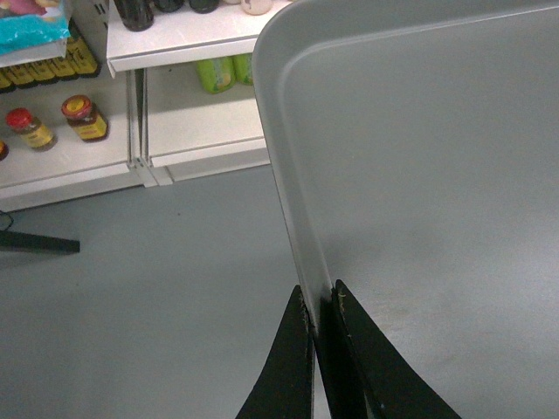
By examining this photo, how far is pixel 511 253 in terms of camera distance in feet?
0.344

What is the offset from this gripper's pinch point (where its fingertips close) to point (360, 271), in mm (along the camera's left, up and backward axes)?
(-14, 6, -5)

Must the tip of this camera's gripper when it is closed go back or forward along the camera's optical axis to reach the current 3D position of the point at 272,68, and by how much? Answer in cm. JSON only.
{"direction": "forward", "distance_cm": 3.5}

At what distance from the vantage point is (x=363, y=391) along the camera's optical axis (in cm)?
6.8

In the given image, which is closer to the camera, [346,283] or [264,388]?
[264,388]

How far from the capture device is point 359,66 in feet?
0.456

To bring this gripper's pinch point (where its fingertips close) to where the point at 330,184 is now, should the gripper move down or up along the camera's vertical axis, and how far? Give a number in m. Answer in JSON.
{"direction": "up", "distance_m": 0.033}

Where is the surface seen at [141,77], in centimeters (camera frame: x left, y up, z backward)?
(44.5, 43.2, -109.8)

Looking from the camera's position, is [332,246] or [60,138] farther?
[60,138]

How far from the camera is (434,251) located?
10.6cm

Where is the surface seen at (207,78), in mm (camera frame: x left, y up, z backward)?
(214, 379, -978)

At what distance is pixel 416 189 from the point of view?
11.5 cm

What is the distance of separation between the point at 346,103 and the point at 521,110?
6.4 centimetres

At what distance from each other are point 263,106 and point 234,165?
980mm

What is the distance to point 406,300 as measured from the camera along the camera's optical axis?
3.97 inches

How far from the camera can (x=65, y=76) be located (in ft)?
3.496

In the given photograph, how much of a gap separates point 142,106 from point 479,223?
43.65 inches

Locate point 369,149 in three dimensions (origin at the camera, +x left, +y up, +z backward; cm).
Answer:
(-3.0, 2.3, -12.4)

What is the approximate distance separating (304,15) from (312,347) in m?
0.120

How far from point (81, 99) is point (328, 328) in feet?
3.331

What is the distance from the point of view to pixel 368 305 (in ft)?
0.330

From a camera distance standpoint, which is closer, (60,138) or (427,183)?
(427,183)

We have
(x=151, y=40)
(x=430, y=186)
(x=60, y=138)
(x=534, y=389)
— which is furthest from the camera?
(x=60, y=138)

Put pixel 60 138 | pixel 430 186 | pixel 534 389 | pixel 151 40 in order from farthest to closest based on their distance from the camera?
1. pixel 60 138
2. pixel 151 40
3. pixel 430 186
4. pixel 534 389

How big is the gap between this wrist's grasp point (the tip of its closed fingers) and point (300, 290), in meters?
0.015

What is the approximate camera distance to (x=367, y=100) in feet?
0.435

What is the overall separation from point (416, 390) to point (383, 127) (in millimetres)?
92
